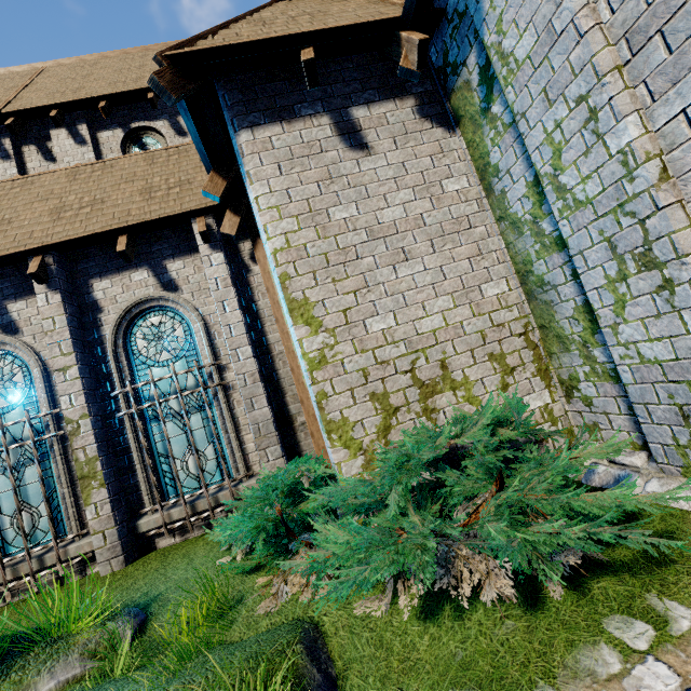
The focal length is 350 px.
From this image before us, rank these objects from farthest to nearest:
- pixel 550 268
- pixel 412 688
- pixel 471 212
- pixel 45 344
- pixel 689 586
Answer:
1. pixel 45 344
2. pixel 471 212
3. pixel 550 268
4. pixel 412 688
5. pixel 689 586

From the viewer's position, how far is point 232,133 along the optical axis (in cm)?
453

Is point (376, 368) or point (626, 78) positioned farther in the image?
point (376, 368)

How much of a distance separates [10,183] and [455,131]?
33.9 feet

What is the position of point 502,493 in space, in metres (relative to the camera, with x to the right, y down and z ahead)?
(1.08, 1.02, 2.38)

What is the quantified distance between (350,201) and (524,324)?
2763mm

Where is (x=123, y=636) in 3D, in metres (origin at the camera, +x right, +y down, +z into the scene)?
(-2.46, 3.23, 3.84)

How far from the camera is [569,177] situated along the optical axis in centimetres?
316

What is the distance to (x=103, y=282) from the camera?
6898 mm

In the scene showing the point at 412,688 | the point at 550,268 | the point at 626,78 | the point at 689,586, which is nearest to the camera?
the point at 689,586

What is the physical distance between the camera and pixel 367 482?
2912 millimetres

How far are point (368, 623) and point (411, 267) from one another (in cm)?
378

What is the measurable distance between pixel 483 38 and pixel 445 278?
251 centimetres

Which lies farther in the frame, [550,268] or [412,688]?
[550,268]

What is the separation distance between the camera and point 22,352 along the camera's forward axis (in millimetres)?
6543

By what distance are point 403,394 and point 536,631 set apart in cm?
236

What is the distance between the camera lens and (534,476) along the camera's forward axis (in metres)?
2.38

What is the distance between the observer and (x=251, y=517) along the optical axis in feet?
13.5

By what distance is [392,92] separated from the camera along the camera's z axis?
4781 millimetres

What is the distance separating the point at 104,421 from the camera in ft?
21.2

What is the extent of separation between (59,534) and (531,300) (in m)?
8.73

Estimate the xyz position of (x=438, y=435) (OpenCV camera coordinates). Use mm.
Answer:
(887, 857, 3283)

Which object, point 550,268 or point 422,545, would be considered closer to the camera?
point 422,545
